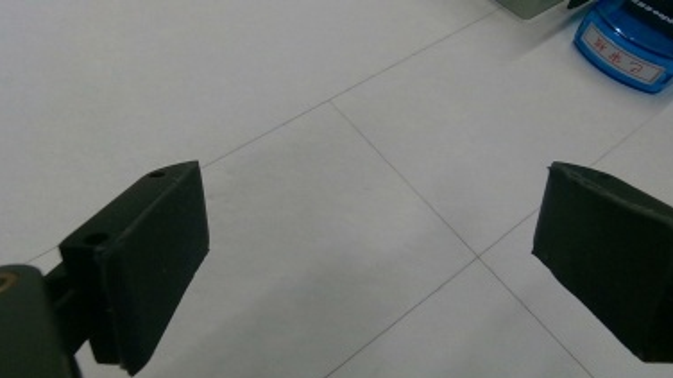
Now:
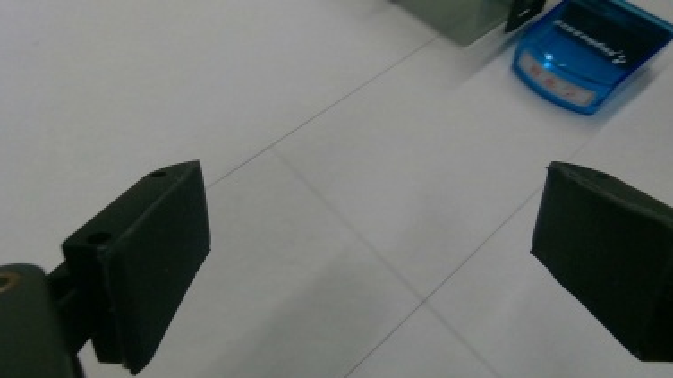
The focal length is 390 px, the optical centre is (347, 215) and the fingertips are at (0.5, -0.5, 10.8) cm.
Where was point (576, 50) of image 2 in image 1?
[648, 24]
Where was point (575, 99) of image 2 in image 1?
[641, 75]
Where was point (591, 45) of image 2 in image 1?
[664, 20]
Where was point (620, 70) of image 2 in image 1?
out of view
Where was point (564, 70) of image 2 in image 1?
[633, 44]
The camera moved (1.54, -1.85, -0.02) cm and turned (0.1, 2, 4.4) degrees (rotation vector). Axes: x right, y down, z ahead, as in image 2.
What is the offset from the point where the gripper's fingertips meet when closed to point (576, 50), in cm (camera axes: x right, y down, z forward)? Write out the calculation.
Match in image 1: (648, 24)
Lens distortion: small
Corrected for the turn = (648, 24) rotated by (-0.1, -2, -4.4) degrees = (612, 8)
Shift in y = 8 - 50 = -42 px
Pixels from centre = 8 - 215 = -207 px
Depth = (focal length · move down - pixels from centre · move ahead) / shift = (390 · (-1.85) - (-207) · (-0.02)) / (-42) = (-721.5 - 4.14) / (-42) = -725.64 / (-42) = 17.3 cm
Right of the camera ≈ 10.3 cm
Down from the camera ≈ -7.4 cm
From the fingertips = (right, down, depth) - fingertips = (10.3, -7.4, 17.3) - (0.5, -0.5, 10.8) = (9.8, -6.9, 6.5) cm
Would the fingertips close on that exact spot? no
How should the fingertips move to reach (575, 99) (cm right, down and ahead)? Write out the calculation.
Match in image 1: (641, 75)
Lens distortion: small
Corrected for the turn = (641, 75) rotated by (-0.1, -2, -4.4) degrees = (609, 58)
Shift in y = 58 - 99 = -41 px
Pixels from centre = 58 - 215 = -157 px
Depth = (focal length · move down - pixels from centre · move ahead) / shift = (390 · (-1.85) - (-157) · (-0.02)) / (-41) = (-721.5 - 3.14) / (-41) = -724.64 / (-41) = 17.7 cm
Right of the camera ≈ 10.5 cm
Down from the camera ≈ -5.3 cm
From the fingertips = (right, down, depth) - fingertips = (10.5, -5.3, 17.7) - (0.5, -0.5, 10.8) = (10.0, -4.8, 6.9) cm
Would the fingertips close on that exact spot? no
